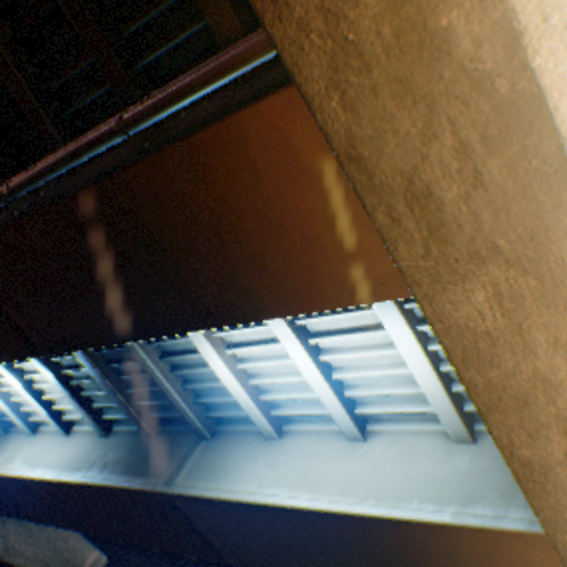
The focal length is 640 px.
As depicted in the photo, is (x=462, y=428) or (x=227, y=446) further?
(x=227, y=446)

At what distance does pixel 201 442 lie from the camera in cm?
1195

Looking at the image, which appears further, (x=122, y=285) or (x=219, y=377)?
(x=219, y=377)

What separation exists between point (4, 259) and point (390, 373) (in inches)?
217

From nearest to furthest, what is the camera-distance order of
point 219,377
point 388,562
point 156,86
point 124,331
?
point 156,86, point 124,331, point 388,562, point 219,377

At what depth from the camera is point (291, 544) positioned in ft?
33.3

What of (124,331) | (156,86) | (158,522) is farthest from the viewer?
(158,522)

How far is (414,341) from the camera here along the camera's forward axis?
7.78 metres

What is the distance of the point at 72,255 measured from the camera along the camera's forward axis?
775 cm

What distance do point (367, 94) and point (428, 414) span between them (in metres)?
6.41

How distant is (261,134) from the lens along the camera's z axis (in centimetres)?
527

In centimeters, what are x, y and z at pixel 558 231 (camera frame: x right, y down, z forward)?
(154, -29, 369)

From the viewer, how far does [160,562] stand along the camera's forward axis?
72.3ft

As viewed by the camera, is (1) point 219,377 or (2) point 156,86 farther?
(1) point 219,377

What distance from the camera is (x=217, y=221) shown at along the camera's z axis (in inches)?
243

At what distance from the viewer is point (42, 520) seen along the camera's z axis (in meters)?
16.7

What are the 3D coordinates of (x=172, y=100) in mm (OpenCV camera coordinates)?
(-1089, -1749, 6108)

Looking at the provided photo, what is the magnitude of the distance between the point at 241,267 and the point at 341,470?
431 centimetres

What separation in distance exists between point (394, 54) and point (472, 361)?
7.42ft

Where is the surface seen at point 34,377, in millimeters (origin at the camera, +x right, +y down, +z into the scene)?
(-5989, 2257, 14931)

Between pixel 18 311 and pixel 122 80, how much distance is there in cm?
406

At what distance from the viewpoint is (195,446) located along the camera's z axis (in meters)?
11.9

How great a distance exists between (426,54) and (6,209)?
28.0 ft
